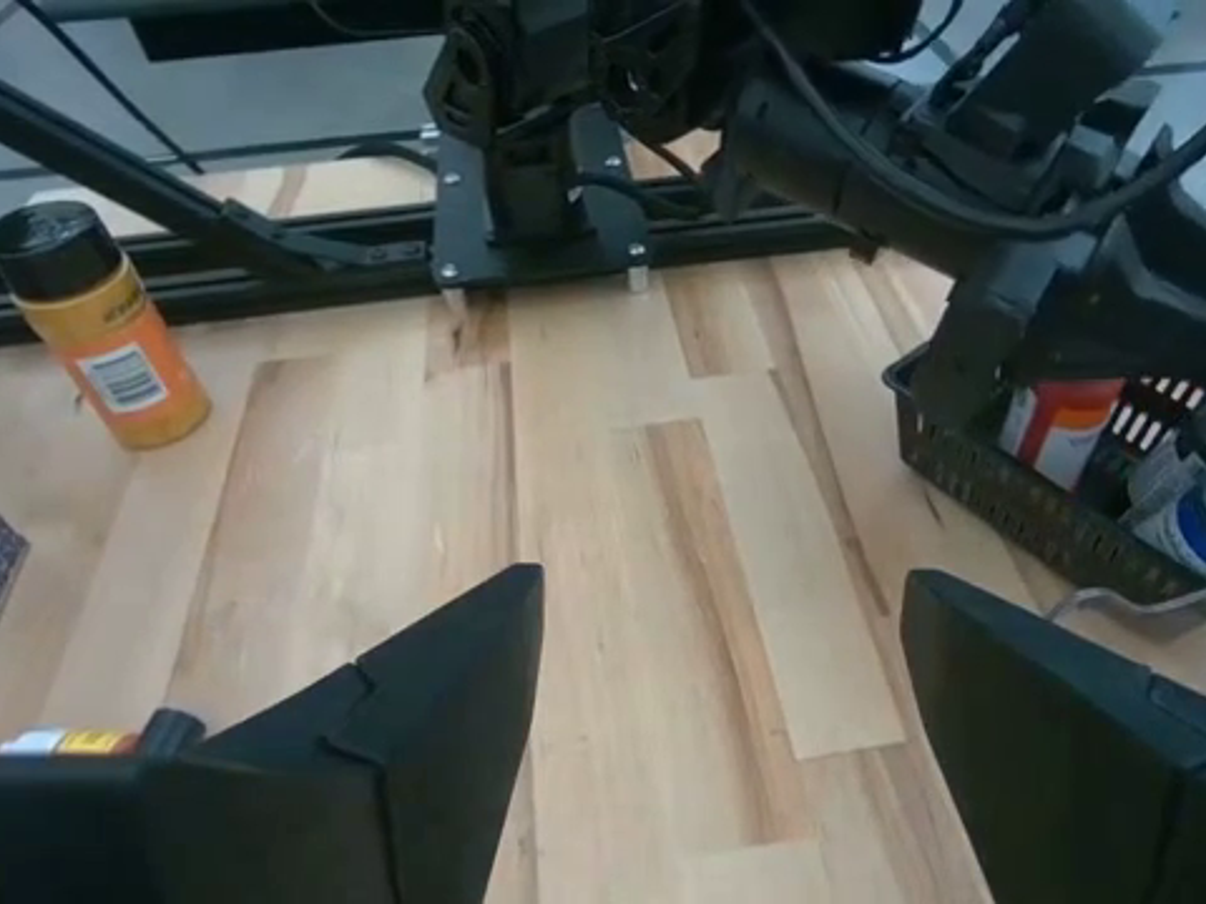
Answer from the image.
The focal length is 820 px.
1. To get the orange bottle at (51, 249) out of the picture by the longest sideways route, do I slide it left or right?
right
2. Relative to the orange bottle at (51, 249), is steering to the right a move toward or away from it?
away from
